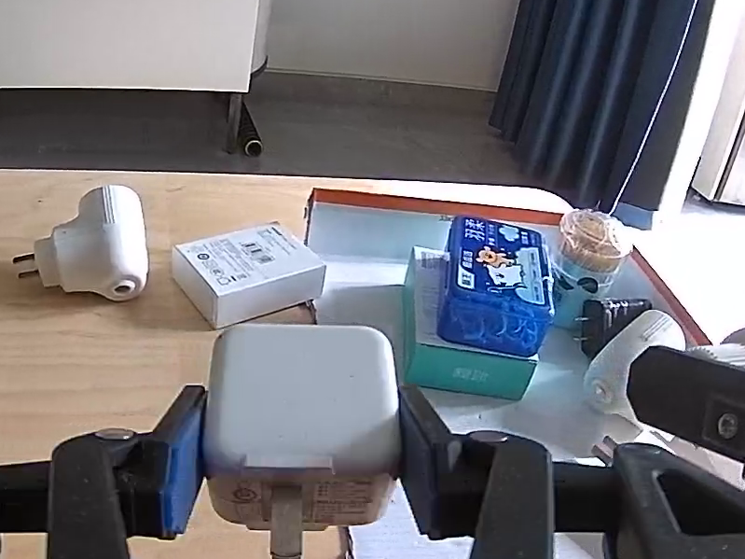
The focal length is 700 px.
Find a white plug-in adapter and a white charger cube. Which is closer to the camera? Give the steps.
White plug-in adapter: at (96, 253), depth ≈ 37.4 cm
White charger cube: at (303, 400), depth ≈ 12.8 cm
Compare the depths: 12.8 < 37.4
Closer to the camera: white charger cube
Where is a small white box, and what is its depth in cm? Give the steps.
Pixel: (246, 274)
Edge pixels: (183, 290), (319, 257)
Apparent span = √((319 − 183)² + (290 − 257)²) = 140 px
Physical span ≈ 8.3 cm
Depth = focal length × physical span / apparent span = 700 × 8.3 / 140 = 41.5 cm
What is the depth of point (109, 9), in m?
1.144
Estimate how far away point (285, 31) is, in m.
1.691
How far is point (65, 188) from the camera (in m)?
0.506
